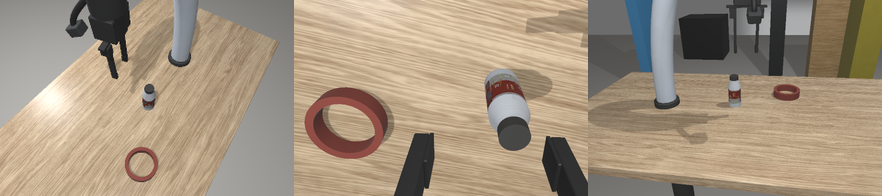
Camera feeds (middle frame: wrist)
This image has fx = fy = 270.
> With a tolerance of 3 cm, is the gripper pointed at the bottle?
No.
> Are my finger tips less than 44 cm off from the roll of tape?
Yes.
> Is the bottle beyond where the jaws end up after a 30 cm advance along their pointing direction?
No.
